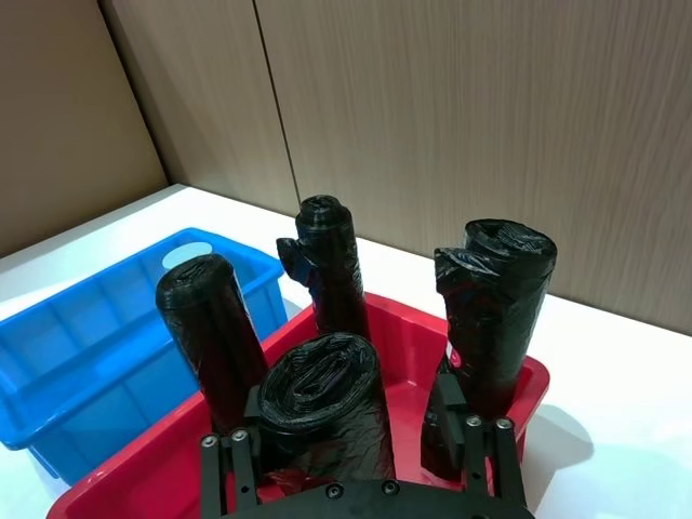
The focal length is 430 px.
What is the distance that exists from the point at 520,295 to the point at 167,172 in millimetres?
849

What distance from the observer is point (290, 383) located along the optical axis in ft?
0.509

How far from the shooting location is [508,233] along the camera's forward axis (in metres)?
0.219

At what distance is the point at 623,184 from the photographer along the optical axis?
33.0 cm

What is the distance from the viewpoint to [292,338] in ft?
1.061

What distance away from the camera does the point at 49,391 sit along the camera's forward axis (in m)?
0.401

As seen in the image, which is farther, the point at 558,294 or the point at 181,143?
the point at 181,143

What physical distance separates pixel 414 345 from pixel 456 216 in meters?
0.186

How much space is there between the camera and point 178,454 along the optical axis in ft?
0.884

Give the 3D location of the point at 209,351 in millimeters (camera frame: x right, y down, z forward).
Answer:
(-72, 49, 227)

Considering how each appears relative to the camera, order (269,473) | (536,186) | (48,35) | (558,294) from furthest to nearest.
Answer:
(48,35), (558,294), (536,186), (269,473)

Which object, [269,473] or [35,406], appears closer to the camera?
[269,473]

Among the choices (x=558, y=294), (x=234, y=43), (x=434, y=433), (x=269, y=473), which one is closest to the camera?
(x=269, y=473)

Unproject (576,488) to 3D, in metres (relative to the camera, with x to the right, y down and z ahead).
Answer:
(0.145, 0.142, 0.263)

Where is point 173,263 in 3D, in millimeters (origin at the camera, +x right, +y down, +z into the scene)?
(-165, 3, 409)

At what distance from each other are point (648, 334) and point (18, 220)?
2.933 ft

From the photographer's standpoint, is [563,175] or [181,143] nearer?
[563,175]

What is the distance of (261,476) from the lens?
134 millimetres

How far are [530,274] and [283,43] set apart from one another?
1.406 feet

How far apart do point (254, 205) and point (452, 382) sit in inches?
24.07

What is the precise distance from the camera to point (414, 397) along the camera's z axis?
1.098ft

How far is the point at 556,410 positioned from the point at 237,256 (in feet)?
1.041

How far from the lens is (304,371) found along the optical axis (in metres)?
0.159
